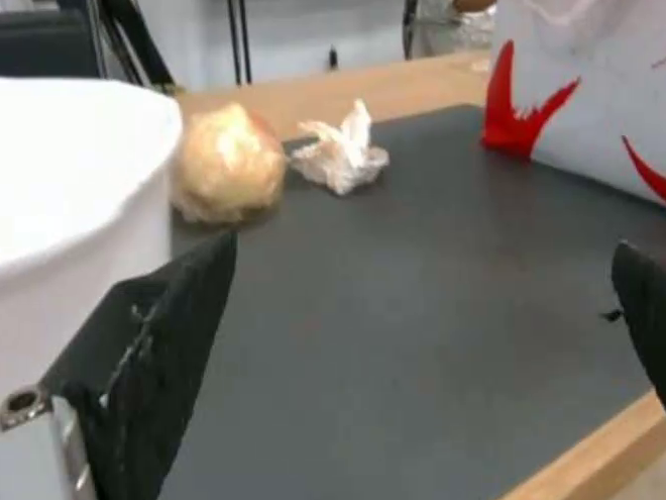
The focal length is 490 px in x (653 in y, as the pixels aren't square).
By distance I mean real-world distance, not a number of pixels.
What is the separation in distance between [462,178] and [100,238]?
1.091 feet

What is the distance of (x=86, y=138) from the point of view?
0.283 meters

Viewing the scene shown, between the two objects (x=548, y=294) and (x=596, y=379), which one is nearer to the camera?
(x=596, y=379)

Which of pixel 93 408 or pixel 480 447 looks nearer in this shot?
pixel 93 408

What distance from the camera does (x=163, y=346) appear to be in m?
0.097

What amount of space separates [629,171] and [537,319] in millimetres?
170

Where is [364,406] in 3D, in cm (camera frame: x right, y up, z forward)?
(1.6, -5.5, 23.0)

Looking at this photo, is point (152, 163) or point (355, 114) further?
point (355, 114)

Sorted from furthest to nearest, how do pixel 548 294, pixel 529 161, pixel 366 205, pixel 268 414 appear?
pixel 529 161
pixel 366 205
pixel 548 294
pixel 268 414

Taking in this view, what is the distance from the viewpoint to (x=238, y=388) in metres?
0.245

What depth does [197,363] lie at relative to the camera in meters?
0.111

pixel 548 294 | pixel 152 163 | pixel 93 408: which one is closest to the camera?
pixel 93 408

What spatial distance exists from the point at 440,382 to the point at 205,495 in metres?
0.113

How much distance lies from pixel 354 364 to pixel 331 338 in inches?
0.88

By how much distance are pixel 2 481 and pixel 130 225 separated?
0.413 feet

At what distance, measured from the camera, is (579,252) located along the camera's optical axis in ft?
1.069

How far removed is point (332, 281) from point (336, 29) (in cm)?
306.3

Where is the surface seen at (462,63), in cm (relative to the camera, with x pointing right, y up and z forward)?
(23.3, 25.0, 85.8)

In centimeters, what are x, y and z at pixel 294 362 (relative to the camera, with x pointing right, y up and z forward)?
(-1.9, -4.4, 25.7)

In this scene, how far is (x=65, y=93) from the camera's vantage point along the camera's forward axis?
0.962 feet

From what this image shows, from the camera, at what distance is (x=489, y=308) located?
0.283 metres

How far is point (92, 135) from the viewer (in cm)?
28.0

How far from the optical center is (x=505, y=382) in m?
0.235
